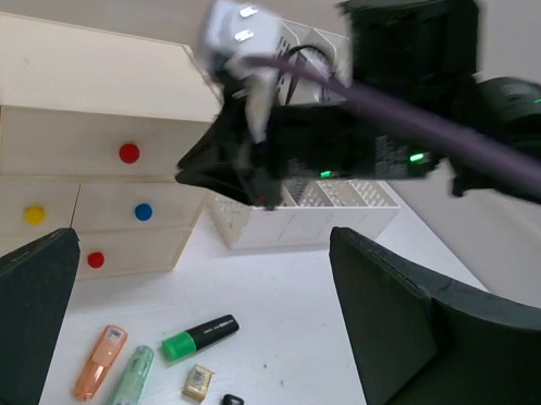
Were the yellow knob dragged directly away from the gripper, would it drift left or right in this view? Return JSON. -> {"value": "left"}
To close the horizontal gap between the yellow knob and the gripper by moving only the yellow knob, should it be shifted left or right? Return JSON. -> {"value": "right"}
